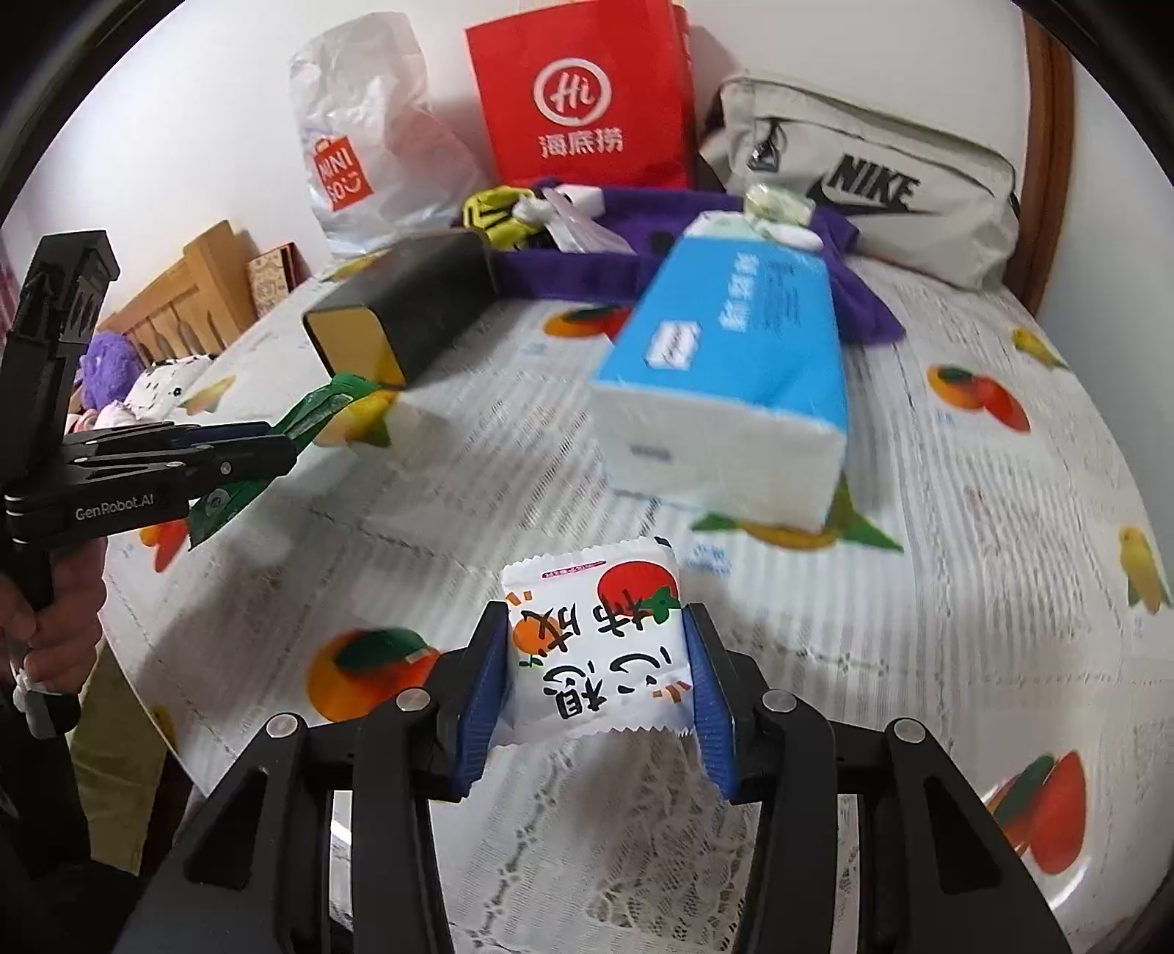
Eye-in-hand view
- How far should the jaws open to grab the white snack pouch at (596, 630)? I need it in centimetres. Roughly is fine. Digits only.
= 4
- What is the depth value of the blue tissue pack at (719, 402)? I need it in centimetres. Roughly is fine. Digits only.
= 13
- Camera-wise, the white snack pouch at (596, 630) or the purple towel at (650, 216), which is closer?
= white snack pouch
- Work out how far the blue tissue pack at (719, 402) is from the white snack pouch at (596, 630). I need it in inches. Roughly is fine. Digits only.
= 3
